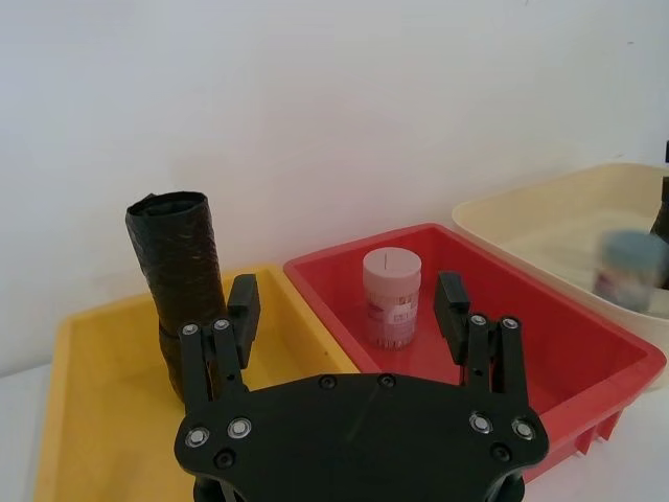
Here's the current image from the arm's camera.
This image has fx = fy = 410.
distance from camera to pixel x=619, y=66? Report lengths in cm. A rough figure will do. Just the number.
55
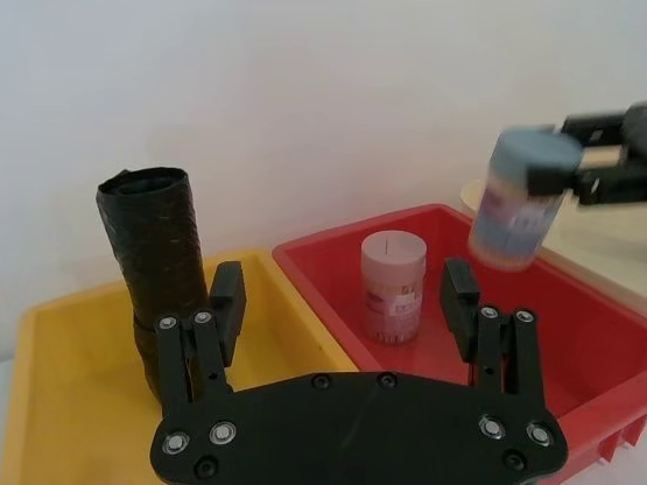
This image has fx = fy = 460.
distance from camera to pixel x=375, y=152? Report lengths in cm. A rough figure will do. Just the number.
46
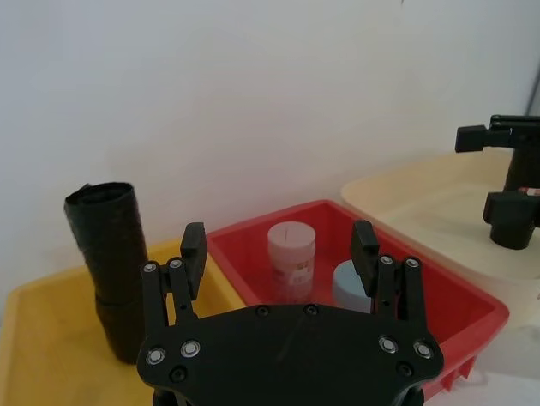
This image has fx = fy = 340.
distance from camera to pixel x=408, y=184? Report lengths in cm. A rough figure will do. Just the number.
57
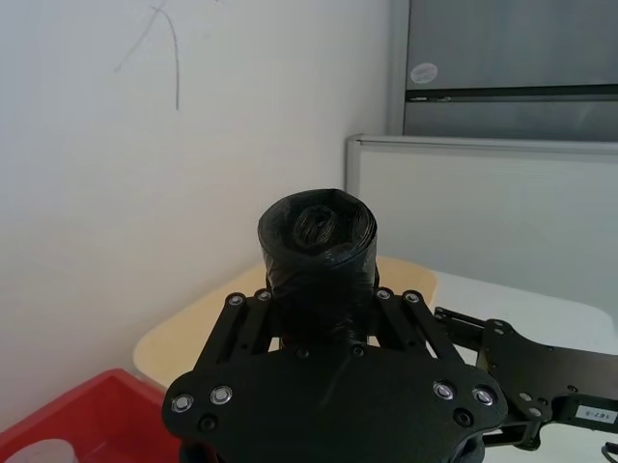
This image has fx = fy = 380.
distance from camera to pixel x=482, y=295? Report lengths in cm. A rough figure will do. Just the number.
68
